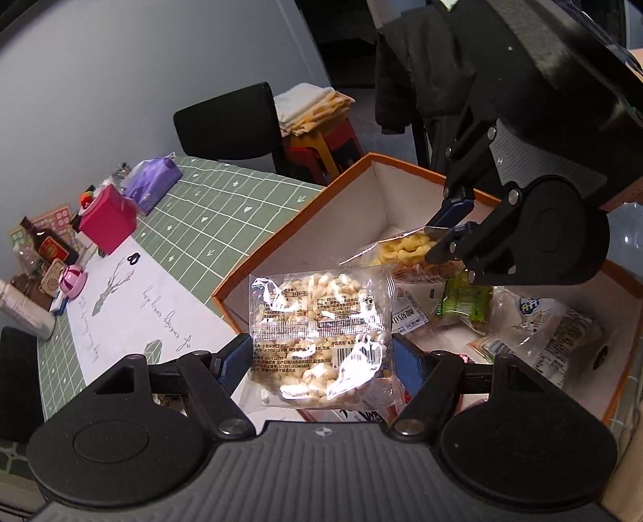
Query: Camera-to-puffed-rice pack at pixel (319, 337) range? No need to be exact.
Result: Looks like 14 centimetres.
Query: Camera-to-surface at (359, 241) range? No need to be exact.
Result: Looks like 34 centimetres.
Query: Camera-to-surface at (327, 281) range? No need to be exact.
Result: Looks like 16 centimetres.
